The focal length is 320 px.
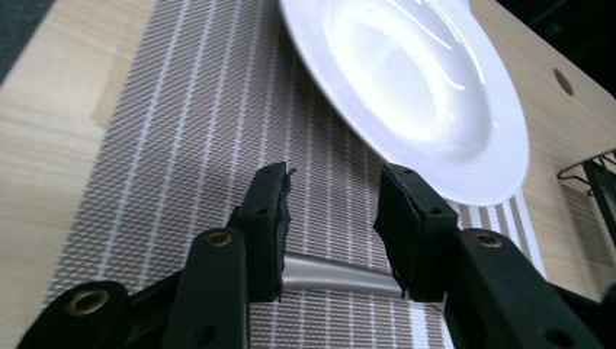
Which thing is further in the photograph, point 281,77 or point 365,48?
point 365,48

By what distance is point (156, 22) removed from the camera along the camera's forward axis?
0.489ft

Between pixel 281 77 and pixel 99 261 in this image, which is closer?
pixel 99 261

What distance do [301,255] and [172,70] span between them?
0.336 feet

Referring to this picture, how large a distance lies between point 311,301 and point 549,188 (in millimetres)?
290

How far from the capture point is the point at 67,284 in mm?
98

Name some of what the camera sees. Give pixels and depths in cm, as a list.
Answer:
- metal handle (330, 275): 14.2 cm
- plate (423, 80): 24.6 cm
- placemat (180, 146): 13.3 cm

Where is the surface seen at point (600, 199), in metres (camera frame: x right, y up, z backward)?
(0.264, -0.023, -0.283)

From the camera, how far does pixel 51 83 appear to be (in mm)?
117

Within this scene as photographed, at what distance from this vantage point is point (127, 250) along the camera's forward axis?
109 millimetres

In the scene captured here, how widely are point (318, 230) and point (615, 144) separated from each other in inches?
22.71

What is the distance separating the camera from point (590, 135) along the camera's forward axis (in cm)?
43.7

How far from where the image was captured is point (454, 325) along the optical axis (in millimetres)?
71

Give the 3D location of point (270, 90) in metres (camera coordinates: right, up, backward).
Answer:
(-0.020, 0.045, -0.170)

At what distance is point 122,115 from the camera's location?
12.5 cm

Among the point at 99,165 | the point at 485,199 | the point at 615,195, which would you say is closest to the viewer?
the point at 99,165

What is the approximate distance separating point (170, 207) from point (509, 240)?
111 mm

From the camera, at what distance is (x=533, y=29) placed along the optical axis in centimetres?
208.9
